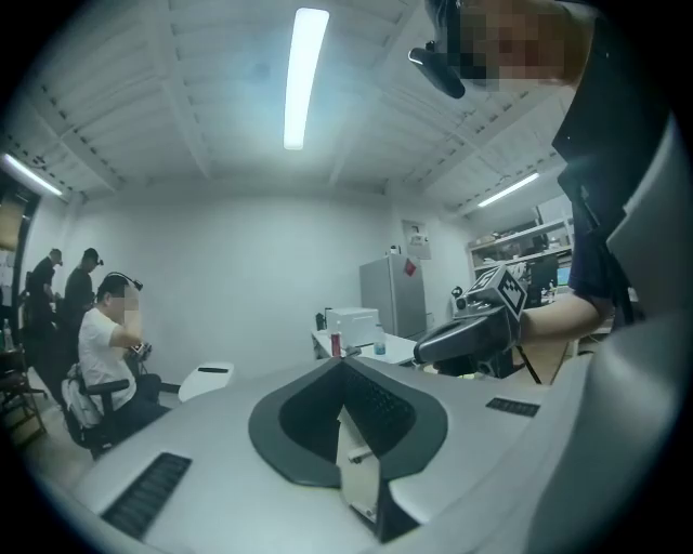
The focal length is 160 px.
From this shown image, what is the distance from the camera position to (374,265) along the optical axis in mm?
1771

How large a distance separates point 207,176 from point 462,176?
13.138ft

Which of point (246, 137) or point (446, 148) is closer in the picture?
point (246, 137)

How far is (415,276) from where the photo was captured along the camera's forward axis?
1.680 metres

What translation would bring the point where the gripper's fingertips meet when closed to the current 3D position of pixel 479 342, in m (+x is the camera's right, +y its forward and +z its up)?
(0.160, 0.044, -0.033)

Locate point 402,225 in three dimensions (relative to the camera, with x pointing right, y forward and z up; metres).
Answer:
(0.892, 2.264, 0.682)

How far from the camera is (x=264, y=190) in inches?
74.45

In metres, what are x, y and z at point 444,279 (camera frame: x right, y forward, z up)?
(1.696, 2.420, -0.132)

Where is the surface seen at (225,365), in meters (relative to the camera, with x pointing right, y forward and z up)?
(-1.098, 1.224, -0.889)

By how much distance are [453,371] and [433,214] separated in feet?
10.021

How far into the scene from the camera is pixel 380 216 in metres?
2.396

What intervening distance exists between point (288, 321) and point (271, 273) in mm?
584

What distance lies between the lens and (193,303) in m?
1.421

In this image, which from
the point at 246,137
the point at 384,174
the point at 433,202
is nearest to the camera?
the point at 246,137

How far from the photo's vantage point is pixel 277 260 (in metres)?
1.803

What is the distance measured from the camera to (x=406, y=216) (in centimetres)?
233.4

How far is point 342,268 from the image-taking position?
203.3cm

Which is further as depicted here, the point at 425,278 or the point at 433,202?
the point at 433,202

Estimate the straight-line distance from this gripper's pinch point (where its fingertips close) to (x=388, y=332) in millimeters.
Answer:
1586

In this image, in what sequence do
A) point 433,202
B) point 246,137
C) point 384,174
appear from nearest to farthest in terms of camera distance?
1. point 246,137
2. point 384,174
3. point 433,202

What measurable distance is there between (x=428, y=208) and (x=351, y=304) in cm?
216.7

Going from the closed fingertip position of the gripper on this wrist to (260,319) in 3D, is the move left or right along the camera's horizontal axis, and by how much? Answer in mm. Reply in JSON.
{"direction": "left", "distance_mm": 897}

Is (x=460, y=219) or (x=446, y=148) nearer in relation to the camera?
(x=446, y=148)

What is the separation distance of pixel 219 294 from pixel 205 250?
0.553 meters

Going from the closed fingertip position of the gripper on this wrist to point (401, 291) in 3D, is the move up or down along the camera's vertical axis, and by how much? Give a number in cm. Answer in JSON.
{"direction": "down", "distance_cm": 14.3}

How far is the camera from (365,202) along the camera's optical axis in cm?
236.3

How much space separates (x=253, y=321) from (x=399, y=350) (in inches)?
58.26
